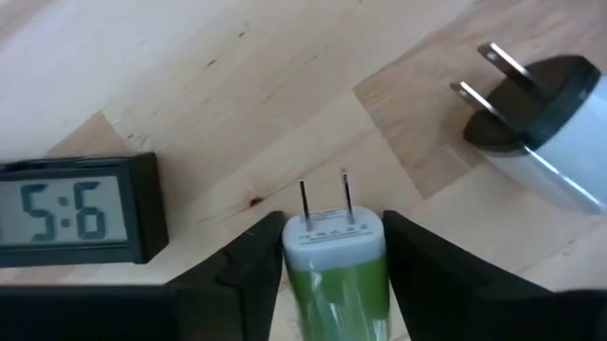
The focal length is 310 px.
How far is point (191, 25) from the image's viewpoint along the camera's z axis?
0.10 meters

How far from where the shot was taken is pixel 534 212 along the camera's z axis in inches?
4.25

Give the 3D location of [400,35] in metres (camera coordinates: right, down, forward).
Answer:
(0.031, -0.044, 0.097)

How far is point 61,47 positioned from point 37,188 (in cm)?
4.6

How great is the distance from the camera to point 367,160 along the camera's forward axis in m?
0.10

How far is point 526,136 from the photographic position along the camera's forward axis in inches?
2.95

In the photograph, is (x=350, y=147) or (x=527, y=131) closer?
(x=527, y=131)

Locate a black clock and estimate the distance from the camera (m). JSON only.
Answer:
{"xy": [70, 210], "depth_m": 0.097}

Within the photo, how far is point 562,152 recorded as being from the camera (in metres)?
0.07

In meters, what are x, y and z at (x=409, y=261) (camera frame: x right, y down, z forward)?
(0.028, 0.024, 0.083)

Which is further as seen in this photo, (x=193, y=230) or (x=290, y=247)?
(x=193, y=230)

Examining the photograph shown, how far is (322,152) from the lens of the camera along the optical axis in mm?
105

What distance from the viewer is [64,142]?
105mm

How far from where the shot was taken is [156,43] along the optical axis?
0.10 metres

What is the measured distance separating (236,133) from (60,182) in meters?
0.06

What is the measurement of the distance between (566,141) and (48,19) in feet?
0.50

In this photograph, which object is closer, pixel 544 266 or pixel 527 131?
pixel 527 131

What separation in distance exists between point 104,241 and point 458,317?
0.336 feet
